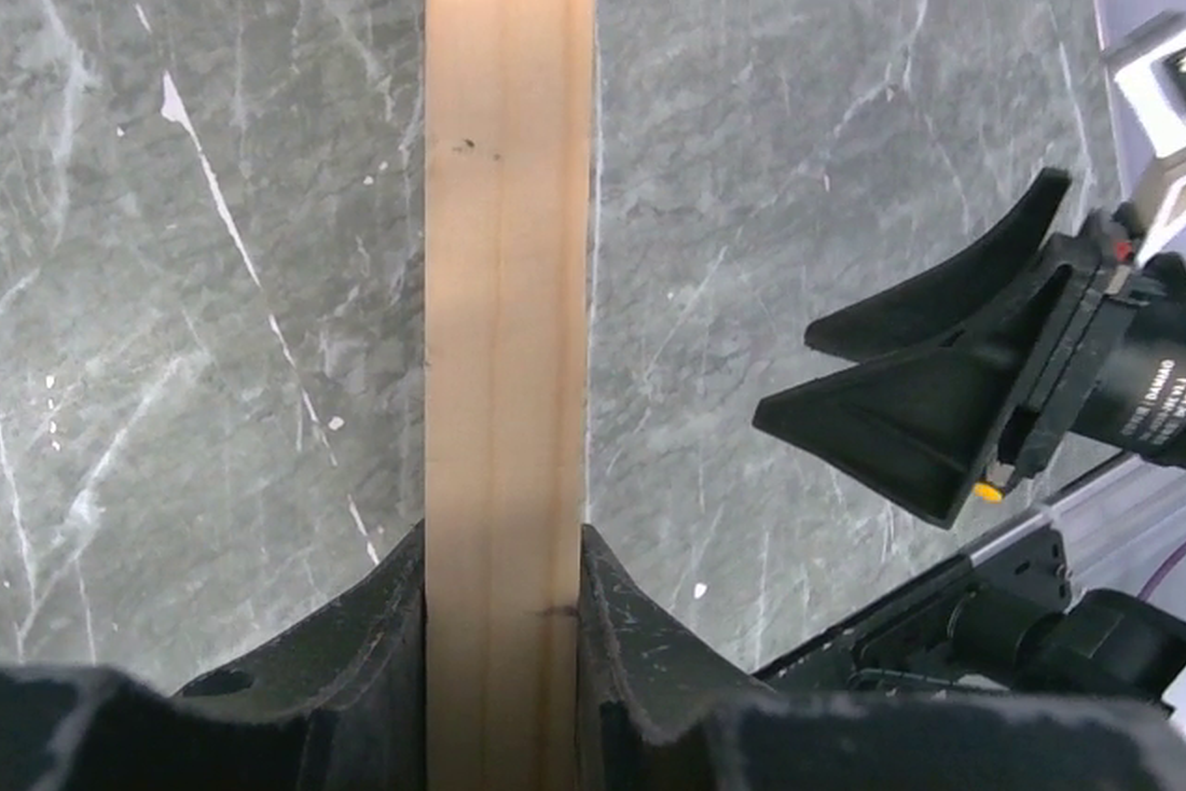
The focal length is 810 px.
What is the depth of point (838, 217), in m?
0.501
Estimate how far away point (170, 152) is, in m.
0.361
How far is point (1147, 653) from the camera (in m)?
0.450
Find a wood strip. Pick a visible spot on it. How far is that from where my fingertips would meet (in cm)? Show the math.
Where the fingertips would meet: pixel (514, 536), depth ≈ 14.9 cm
Wood strip: pixel (508, 36), depth ≈ 9.5 cm
Ahead = object depth − fingertip depth = 9.5 − 14.9 = -5.4 cm
Right of the fingertips ≈ 0.1 cm
Down from the fingertips ≈ -6.5 cm
Distance = √(ahead² + right² + down²) = √((-5.4)² + 0.1² + (-6.5)²) = 8.5 cm
